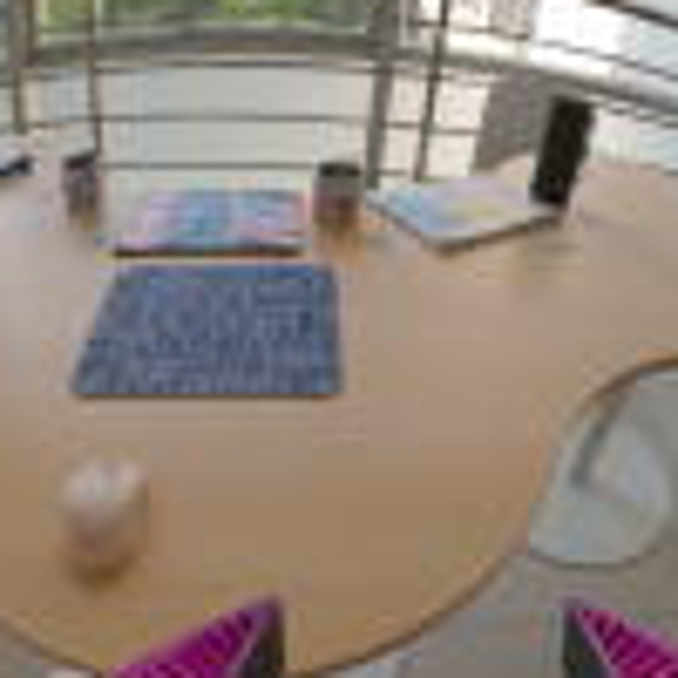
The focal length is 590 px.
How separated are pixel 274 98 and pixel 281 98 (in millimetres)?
26

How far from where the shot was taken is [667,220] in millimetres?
1072

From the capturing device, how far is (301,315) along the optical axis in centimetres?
71.9

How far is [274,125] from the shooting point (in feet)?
7.24

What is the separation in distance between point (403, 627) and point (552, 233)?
0.74 meters

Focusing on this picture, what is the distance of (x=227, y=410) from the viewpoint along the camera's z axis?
0.59 metres

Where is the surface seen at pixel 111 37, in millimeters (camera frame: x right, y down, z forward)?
(-944, -1212, 2021)

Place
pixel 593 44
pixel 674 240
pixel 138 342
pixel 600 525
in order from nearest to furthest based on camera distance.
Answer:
pixel 138 342 → pixel 674 240 → pixel 600 525 → pixel 593 44

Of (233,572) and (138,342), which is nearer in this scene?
(233,572)

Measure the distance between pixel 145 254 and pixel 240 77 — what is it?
1.55 metres

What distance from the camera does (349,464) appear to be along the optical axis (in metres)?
0.54

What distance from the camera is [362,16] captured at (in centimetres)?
196.9

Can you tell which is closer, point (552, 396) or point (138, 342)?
point (552, 396)

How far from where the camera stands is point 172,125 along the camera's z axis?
2.21m

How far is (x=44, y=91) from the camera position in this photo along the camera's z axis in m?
2.17

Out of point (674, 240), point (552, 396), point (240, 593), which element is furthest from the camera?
point (674, 240)

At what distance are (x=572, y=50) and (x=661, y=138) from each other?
0.61m

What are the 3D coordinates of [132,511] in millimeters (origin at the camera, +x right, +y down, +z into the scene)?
(-178, 140, 465)

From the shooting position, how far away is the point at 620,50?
6.529 ft

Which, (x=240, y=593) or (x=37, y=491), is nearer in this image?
(x=240, y=593)

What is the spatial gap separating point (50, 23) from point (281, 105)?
1.12m

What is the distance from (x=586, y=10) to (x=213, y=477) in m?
2.23

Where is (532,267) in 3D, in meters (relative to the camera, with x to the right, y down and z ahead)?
(0.286, -0.111, 0.855)
